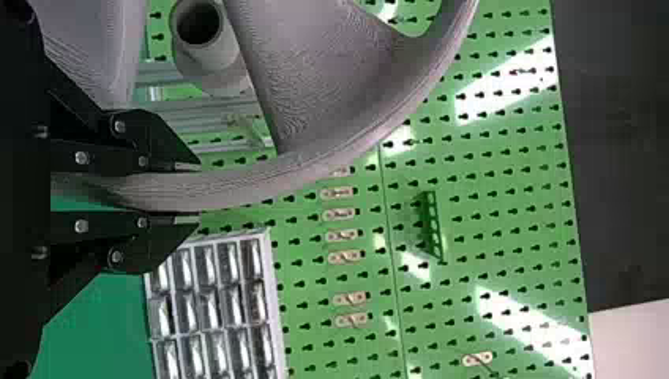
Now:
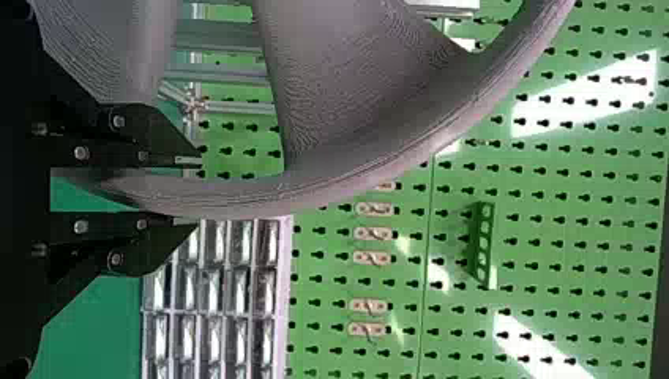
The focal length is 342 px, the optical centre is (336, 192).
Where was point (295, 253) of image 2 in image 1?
[277, 265]
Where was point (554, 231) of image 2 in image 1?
[489, 204]
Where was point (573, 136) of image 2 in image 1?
[489, 123]
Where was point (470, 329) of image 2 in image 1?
[439, 300]
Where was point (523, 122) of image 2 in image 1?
[447, 118]
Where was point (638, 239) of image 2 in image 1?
[556, 197]
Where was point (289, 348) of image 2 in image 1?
[287, 350]
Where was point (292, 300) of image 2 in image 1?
[282, 308]
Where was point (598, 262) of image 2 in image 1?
[529, 223]
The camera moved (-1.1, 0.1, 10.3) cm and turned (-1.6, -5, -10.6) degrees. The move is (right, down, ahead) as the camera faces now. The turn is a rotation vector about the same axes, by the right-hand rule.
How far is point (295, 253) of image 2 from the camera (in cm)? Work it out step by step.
In image 1: (277, 265)
Lens distortion: small
Corrected for the turn = (277, 265) rotated by (1.6, 5, 10.6) degrees = (296, 245)
Disparity in y = 245 − 253 = -8 px, too small to triangulate
Depth ≈ 69.4 cm
